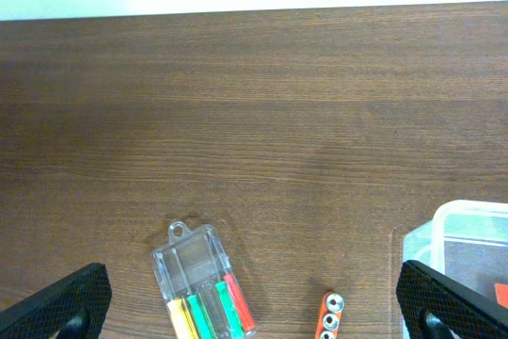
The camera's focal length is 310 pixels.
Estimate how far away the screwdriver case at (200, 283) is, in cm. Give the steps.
Real size: about 7.4 cm
Edges: (162, 297), (231, 272)
Size in pixels = sqrt((231 - 162)^2 + (297 - 272)^2) = 73 px
Depth = focal length * real size / size in pixels = 310 * 7.4 / 73 = 31.4 cm
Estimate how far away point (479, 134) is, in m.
0.34
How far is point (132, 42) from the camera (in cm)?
43.2
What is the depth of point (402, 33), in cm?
39.2
